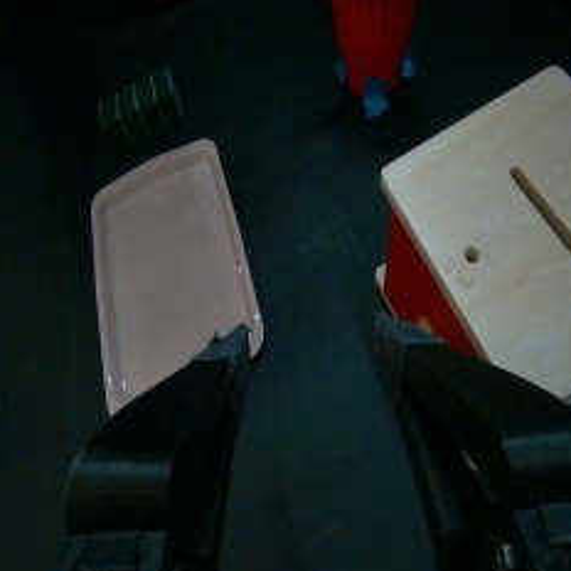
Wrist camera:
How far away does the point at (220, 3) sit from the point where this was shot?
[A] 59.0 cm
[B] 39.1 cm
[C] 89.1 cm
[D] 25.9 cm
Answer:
[A]
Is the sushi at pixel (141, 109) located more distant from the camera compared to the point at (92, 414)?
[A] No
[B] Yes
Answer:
[B]
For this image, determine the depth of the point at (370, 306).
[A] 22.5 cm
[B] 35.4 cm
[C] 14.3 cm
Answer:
[B]
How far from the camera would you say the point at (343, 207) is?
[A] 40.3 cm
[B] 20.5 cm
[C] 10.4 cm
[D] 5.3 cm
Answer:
[A]
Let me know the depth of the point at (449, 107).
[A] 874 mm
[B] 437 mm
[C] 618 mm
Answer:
[B]
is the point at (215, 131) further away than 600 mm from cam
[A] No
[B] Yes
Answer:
[A]
